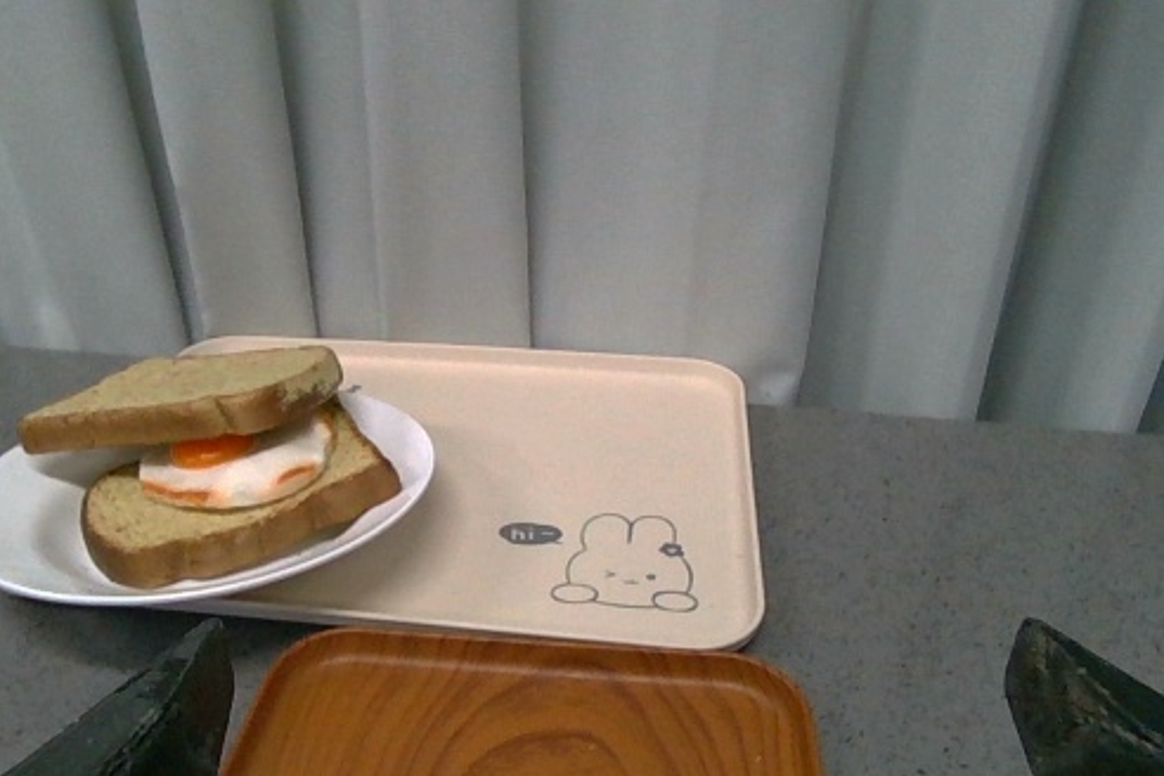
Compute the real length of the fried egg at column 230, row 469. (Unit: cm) Estimated 8.2 cm.
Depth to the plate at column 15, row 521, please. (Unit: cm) Looks like 44.9 cm.
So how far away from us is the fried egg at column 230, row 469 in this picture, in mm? Approximately 420 mm.
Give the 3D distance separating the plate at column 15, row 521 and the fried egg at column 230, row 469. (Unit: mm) It's about 119 mm.
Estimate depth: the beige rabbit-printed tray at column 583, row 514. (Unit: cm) Roughly 49.4 cm.
